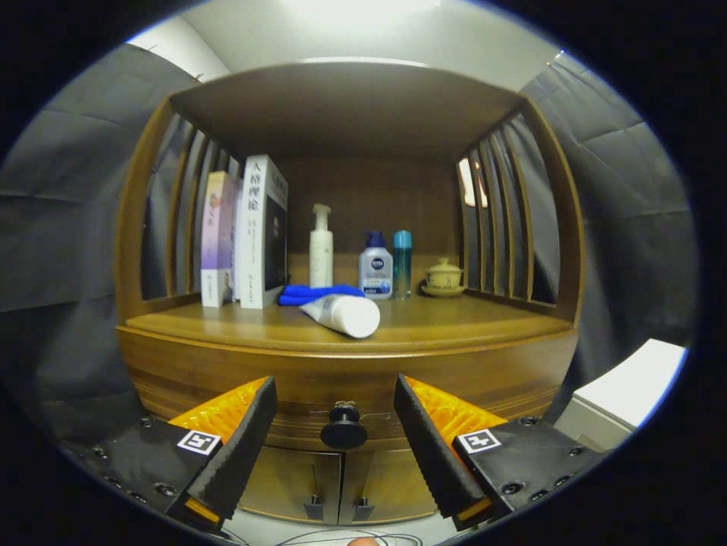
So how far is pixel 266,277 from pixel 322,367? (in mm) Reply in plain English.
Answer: About 218 mm, straight-line.
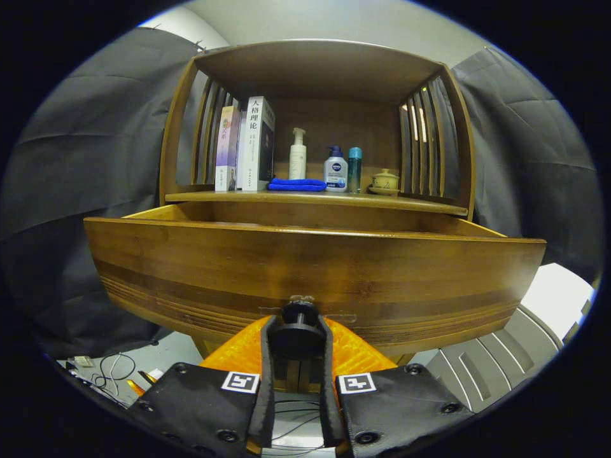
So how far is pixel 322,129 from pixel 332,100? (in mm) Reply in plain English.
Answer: About 139 mm, straight-line.
